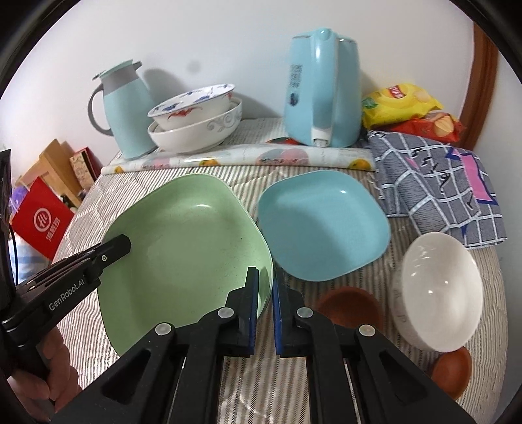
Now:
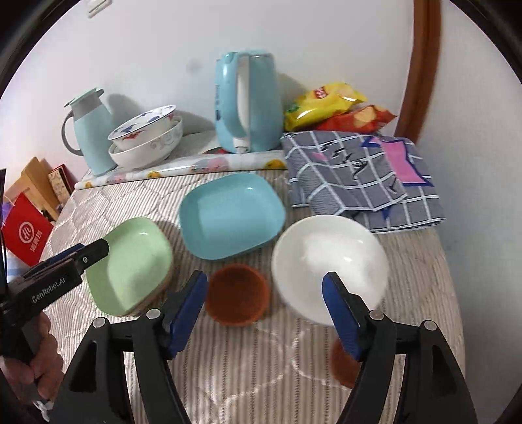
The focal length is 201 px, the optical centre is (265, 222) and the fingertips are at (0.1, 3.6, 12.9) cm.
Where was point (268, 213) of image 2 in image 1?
[368, 223]
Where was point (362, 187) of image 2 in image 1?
[447, 201]
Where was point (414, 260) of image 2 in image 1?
[483, 278]
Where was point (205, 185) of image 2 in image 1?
[286, 181]
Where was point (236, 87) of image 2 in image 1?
[332, 68]
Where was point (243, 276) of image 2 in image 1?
[355, 301]
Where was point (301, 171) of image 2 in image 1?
[402, 178]
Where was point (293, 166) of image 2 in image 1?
[387, 170]
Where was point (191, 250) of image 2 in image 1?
[279, 262]
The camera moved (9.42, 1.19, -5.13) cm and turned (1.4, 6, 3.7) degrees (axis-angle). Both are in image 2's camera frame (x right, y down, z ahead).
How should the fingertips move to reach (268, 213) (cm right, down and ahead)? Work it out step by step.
Same point in image 1: (368, 223)
Lens distortion: too large to triangulate
Depth: about 28.7 cm
Right of the camera = (x - centre x) * depth / focal length = (268 - 265) * 28.7 / 201 = 0.4 cm
Down from the camera = (y - centre y) * depth / focal length = (213 - 222) * 28.7 / 201 = -1.3 cm
Offset = (right, down, depth) - fingertips = (0.4, -1.3, 28.7) - (0.1, 3.6, 12.9) = (0.3, -4.9, 15.8) cm
Between the fingers? no
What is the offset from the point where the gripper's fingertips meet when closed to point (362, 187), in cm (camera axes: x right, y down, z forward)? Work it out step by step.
Same point in image 1: (447, 201)
Lens distortion: too large to triangulate
Depth: about 28.2 cm
Right of the camera: about 14.9 cm
Down from the camera: about -5.5 cm
Offset = (right, down, depth) - fingertips = (14.9, -5.5, 28.2) - (0.1, 3.6, 12.9) = (14.8, -9.1, 15.3) cm
Between the fingers? no
